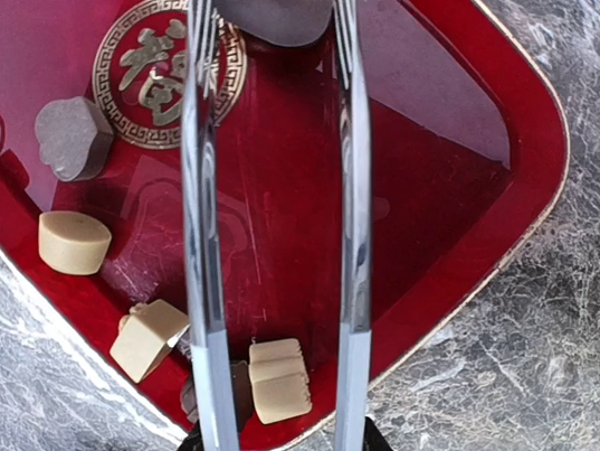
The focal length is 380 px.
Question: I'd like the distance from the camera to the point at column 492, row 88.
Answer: 112 mm

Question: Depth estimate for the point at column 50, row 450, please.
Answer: 143 mm

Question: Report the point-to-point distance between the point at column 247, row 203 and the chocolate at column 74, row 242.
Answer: 57 mm

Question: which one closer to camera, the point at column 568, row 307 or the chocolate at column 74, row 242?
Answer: the chocolate at column 74, row 242

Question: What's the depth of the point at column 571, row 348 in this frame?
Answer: 132 mm

